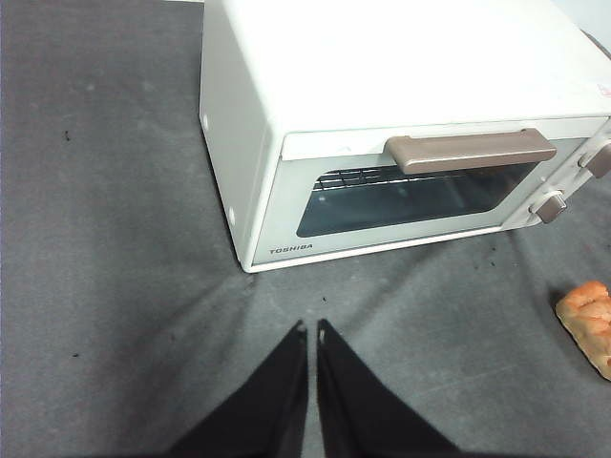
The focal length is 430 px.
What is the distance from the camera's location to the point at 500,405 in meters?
0.407

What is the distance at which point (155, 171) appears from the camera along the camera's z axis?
0.471m

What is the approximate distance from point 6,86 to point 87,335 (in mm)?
328

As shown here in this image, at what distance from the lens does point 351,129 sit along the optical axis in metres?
0.272

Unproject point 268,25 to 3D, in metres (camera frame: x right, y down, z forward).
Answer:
(-0.031, -0.144, 0.306)

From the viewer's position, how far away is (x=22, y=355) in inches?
13.18

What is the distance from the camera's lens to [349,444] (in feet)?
0.222

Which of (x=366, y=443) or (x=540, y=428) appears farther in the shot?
(x=540, y=428)

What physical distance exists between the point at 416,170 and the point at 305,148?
0.075 metres

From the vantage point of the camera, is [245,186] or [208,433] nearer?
[208,433]

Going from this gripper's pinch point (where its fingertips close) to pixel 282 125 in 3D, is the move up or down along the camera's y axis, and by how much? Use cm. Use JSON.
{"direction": "up", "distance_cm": 9.1}

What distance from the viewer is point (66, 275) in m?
0.380

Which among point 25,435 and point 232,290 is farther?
point 232,290

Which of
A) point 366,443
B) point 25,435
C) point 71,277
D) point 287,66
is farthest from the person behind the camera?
point 71,277

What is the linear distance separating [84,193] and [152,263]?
0.106 m

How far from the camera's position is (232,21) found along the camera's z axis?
0.308m

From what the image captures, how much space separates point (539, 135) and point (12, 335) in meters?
0.438

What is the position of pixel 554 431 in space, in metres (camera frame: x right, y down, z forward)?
(0.225, 0.188, 0.404)

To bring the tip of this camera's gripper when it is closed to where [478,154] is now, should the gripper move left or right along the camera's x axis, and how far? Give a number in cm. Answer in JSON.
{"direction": "right", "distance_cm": 11.4}

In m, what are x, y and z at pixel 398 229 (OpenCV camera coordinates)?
(0.085, 0.000, 0.426)

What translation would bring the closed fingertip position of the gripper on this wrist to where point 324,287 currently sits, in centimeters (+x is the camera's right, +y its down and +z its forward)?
(1.1, 2.9, 31.3)

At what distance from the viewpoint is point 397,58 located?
1.051 feet

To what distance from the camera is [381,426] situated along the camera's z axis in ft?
0.230

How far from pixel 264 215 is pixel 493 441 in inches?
11.22

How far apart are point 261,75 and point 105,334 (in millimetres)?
245

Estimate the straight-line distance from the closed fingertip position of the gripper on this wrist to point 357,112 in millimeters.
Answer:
186

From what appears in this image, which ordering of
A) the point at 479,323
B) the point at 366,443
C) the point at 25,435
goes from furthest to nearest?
the point at 479,323 > the point at 25,435 > the point at 366,443
